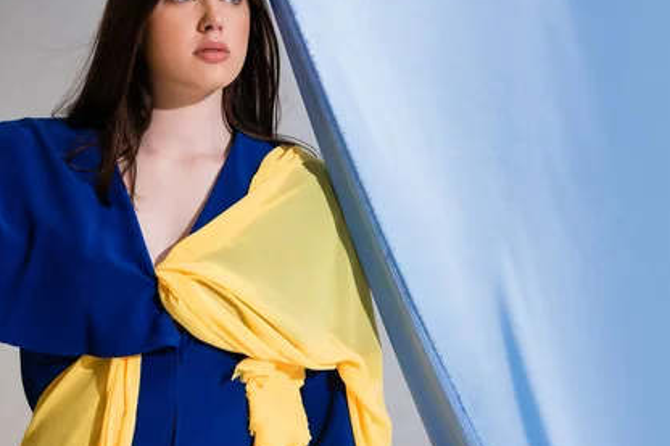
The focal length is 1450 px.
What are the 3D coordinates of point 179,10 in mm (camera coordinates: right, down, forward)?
(-177, -243, 1649)

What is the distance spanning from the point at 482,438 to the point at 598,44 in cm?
44

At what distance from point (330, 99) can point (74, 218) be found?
32cm

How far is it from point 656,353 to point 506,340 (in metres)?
0.16

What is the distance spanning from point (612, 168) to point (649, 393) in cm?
24

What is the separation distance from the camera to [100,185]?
1617 mm

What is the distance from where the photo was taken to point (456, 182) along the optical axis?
5.05 ft

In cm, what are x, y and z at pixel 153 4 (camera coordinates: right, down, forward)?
(-21, -25, 166)

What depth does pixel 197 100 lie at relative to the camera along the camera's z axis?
5.55ft

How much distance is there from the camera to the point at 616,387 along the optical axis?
154cm

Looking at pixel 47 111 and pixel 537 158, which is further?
pixel 47 111

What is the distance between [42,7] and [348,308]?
1.12 meters

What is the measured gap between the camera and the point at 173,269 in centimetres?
156

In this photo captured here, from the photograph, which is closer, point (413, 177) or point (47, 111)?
point (413, 177)

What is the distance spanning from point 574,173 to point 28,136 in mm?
615

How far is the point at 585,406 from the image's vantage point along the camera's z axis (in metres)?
1.54

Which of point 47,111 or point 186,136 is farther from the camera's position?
point 47,111

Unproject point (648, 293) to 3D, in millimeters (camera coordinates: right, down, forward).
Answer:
(333, 75, 1552)

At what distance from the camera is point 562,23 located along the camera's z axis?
5.11 ft

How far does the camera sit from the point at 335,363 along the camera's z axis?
161 cm

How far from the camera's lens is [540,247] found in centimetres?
154
